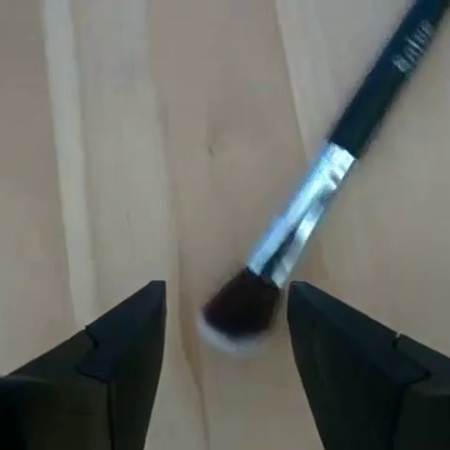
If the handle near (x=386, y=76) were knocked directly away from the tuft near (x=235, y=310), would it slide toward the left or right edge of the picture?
Right
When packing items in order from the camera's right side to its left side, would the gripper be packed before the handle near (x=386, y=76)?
No
